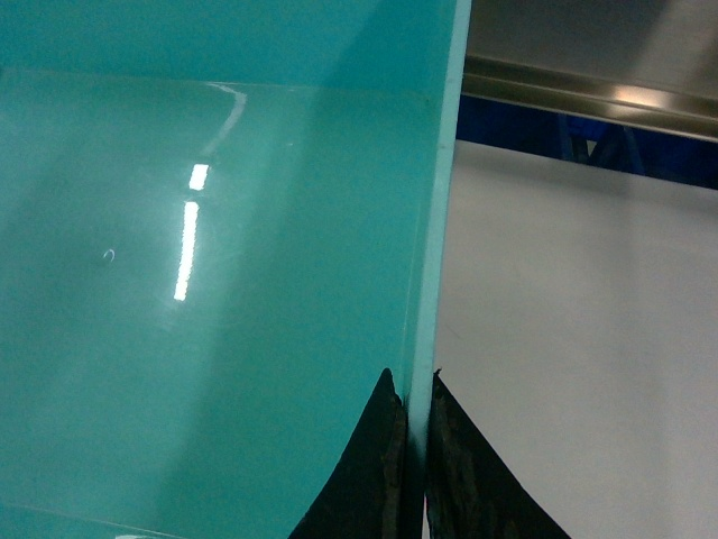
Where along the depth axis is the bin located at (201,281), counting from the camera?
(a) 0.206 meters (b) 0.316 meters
a
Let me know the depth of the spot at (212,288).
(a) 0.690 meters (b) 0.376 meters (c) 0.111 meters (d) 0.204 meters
d
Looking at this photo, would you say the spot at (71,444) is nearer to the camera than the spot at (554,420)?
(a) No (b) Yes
b
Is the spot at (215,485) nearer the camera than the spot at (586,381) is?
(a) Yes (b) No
a
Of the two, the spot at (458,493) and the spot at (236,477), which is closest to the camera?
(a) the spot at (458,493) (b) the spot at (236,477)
a
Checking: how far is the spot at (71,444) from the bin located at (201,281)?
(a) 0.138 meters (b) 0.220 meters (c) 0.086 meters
c
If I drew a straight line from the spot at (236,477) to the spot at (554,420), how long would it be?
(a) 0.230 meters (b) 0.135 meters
a
